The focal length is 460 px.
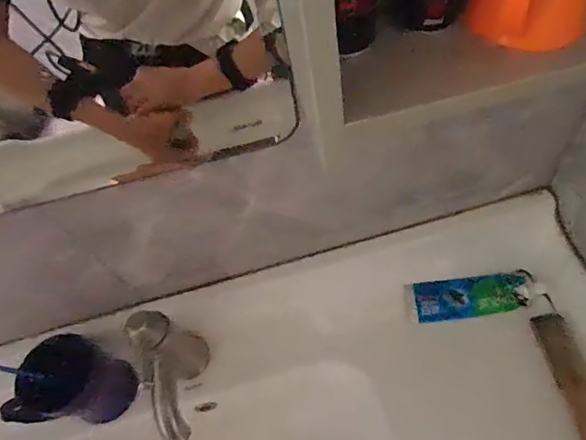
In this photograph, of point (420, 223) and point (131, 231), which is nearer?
point (131, 231)

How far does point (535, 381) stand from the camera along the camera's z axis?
57.6cm

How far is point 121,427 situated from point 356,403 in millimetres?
330

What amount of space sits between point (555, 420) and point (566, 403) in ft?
0.09

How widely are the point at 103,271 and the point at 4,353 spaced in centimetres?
20.8

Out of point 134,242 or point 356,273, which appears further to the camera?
point 356,273

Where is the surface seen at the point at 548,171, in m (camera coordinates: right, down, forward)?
(0.351, -0.067, 0.599)

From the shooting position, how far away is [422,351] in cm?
63.4

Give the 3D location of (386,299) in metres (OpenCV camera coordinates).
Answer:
(0.135, 0.115, 0.651)

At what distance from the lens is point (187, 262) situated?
0.61 meters

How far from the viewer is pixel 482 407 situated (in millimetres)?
592

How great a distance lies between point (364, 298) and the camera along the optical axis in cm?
65.0

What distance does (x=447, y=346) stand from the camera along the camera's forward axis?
2.060 feet

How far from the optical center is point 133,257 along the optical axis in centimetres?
57.2

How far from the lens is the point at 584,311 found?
58.4 cm

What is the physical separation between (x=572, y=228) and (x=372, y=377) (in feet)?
1.14

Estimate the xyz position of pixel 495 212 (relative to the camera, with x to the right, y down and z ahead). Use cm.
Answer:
(29.5, -1.1, 64.1)

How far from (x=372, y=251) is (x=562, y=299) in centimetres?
27.4

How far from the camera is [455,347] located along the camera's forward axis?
2.048ft

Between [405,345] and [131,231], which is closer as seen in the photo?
[131,231]

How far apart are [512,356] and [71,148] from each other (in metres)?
0.83
